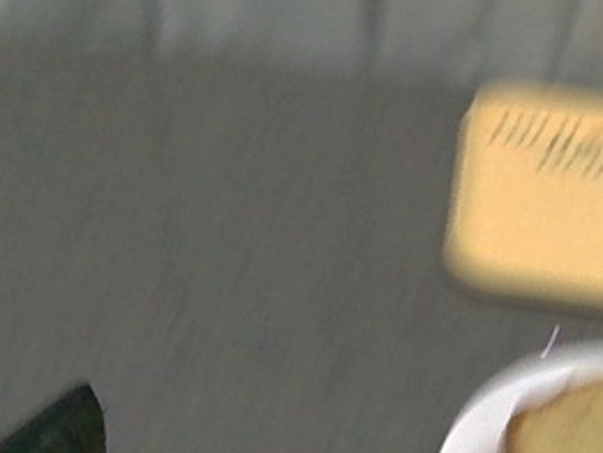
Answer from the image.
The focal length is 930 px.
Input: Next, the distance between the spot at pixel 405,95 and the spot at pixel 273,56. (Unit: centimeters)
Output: About 12.2 cm, straight-line.
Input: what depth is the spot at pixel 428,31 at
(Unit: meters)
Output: About 0.724 m from the camera.
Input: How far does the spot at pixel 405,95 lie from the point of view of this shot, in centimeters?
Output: Roughly 70.7 cm from the viewpoint.
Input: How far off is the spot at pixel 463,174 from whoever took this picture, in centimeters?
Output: 61.4 cm.
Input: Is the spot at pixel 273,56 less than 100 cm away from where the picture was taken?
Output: Yes
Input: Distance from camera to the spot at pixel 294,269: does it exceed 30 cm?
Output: Yes
